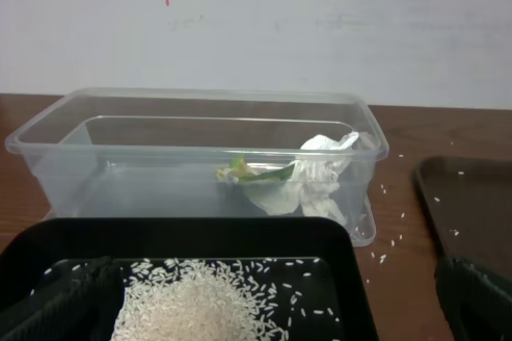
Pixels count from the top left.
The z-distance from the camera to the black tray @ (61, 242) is 29.0 centimetres.
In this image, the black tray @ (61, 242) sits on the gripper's left.
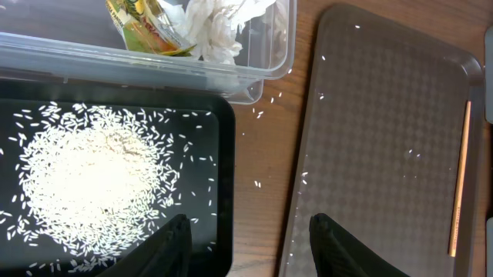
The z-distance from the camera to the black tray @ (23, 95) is 23.4 centimetres.
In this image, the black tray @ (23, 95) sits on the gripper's left.
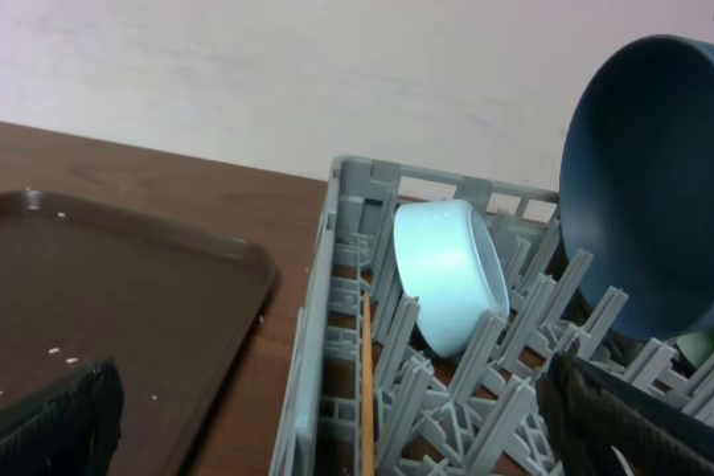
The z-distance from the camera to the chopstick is 25.1 centimetres.
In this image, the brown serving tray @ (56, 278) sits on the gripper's left.
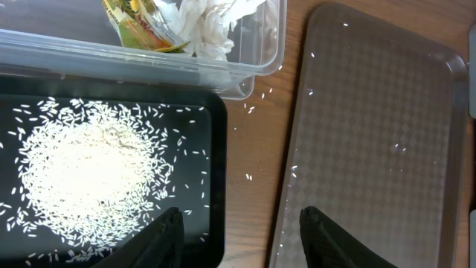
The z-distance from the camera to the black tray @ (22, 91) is 23.3 centimetres.
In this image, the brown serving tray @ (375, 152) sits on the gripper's right.
